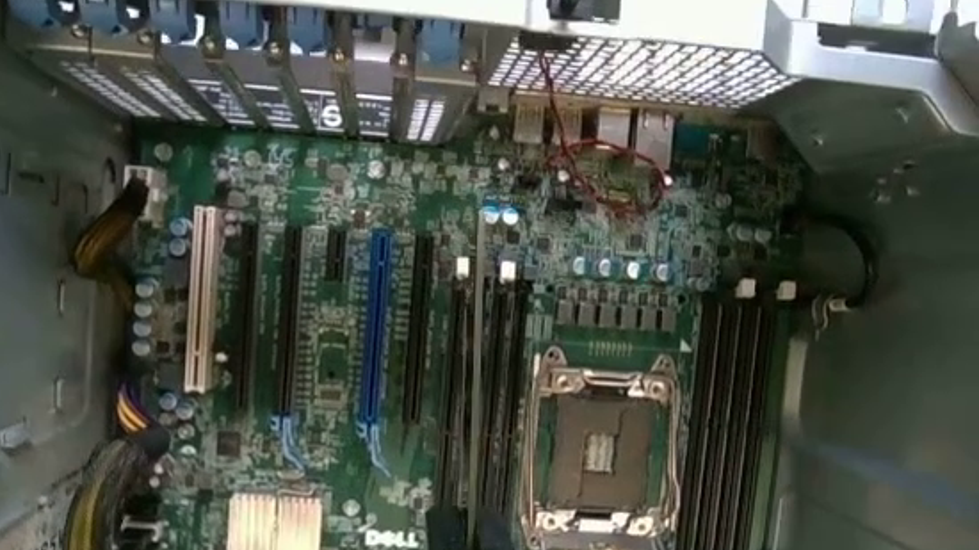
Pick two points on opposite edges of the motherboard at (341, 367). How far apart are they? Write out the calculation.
True size ≈ 27.7 cm
Endpoints: (130, 374), (694, 357)
Size in the image = sqrt((694 - 130)^2 + (374 - 357)^2) = 564 px
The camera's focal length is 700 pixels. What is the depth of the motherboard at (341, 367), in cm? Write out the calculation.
Depth = focal length * true size / size in the image = 700 * 27.7 / 564 = 34.4 cm
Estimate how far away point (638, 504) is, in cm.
35.4
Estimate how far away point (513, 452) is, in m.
0.35
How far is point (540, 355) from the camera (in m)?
0.35
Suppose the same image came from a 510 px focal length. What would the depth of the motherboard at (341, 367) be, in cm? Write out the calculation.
Depth = focal length * true size / size in the image = 510 * 27.7 / 564 = 25.0 cm
